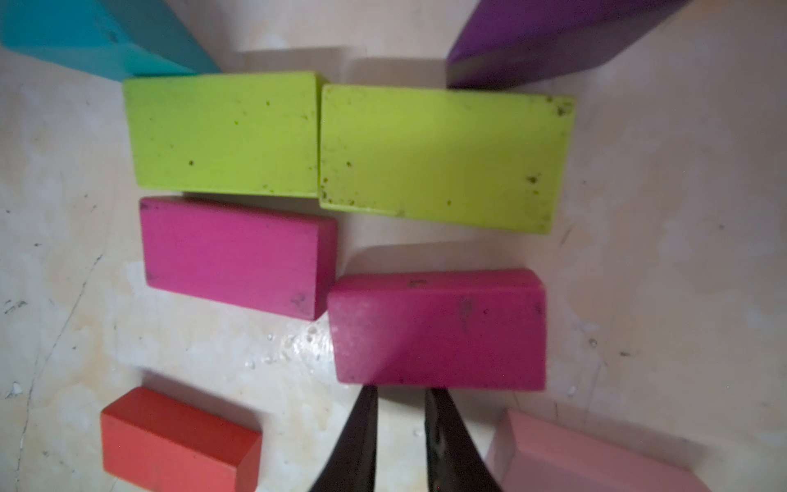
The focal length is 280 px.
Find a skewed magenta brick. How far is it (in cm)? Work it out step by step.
Pixel: (455, 329)
Endpoints: (330, 329), (545, 329)
Size in pixels = 545 - 330 = 215 px
Real size ≈ 6.0 cm
Depth = focal length × real size / size in pixels = 280 × 6.0 / 215 = 7.8 cm
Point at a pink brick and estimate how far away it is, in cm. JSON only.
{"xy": [539, 456], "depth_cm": 7.9}
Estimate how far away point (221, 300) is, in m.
0.087
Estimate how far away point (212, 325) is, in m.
0.109
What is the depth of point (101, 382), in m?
0.126
